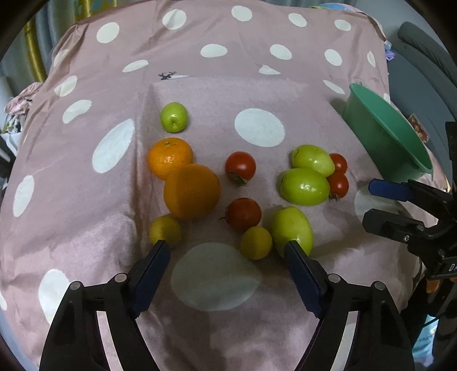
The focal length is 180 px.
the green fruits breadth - 4 centimetres
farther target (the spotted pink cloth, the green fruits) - the spotted pink cloth
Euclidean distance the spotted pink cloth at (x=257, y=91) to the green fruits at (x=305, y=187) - 18 centimetres
